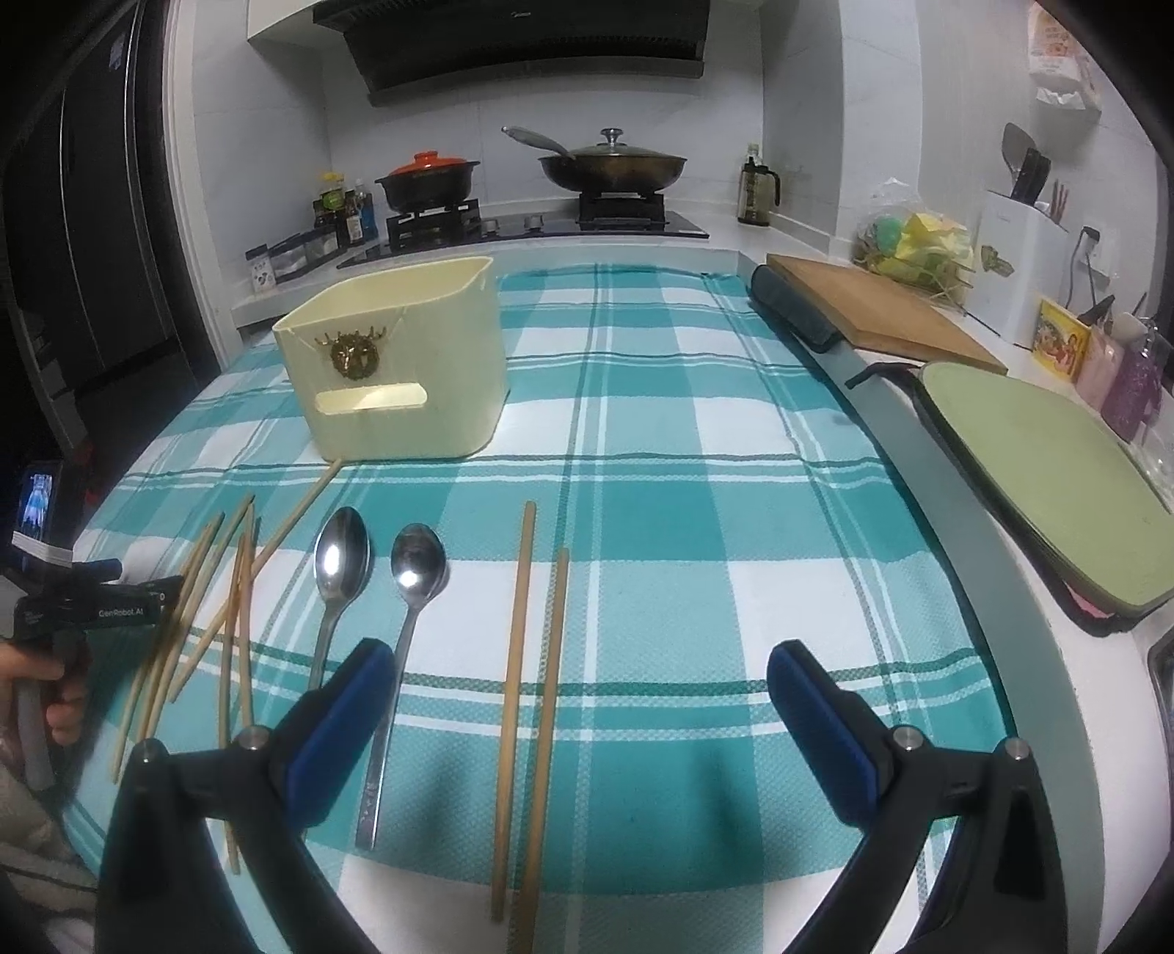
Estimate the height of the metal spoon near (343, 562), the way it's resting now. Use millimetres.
Around 24 mm
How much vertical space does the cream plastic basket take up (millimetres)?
Around 122 mm
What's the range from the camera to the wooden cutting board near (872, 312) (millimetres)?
Around 360 mm
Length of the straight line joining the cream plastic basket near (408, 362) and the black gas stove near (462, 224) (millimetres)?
Around 796 mm
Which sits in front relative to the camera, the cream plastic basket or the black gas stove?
The cream plastic basket
